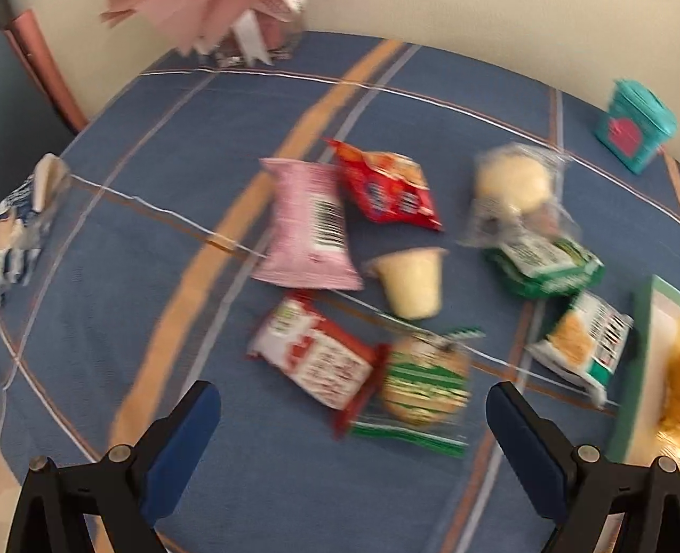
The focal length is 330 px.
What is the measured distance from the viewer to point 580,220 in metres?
0.22

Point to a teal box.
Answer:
(635, 125)

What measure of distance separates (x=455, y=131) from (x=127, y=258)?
1.038 ft

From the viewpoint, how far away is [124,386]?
7.64 inches

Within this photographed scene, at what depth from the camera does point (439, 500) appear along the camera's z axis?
152mm

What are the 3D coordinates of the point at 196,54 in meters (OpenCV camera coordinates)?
(-0.243, -0.373, 0.418)

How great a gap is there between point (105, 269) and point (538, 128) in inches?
17.45

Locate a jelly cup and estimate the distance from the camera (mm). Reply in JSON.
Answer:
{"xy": [414, 277], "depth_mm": 184}

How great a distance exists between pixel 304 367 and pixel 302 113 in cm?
24.7

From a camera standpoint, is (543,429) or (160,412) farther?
(160,412)

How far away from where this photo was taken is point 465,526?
5.58 inches

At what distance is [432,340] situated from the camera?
176 mm

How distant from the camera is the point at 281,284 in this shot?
0.20 m

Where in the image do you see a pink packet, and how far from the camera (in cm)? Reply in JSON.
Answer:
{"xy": [308, 223], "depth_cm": 19.7}

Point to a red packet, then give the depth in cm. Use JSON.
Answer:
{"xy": [386, 187], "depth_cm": 19.1}

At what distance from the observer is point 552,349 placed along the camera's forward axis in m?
0.16

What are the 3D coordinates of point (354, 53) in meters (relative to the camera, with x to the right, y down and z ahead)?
(0.016, -0.291, 0.356)

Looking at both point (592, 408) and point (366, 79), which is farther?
point (366, 79)

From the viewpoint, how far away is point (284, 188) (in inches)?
8.20

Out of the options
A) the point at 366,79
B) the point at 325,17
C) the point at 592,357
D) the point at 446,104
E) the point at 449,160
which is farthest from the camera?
the point at 325,17

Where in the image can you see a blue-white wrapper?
(16, 223)

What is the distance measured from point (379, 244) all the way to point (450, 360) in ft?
0.31

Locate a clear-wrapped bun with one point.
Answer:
(515, 187)
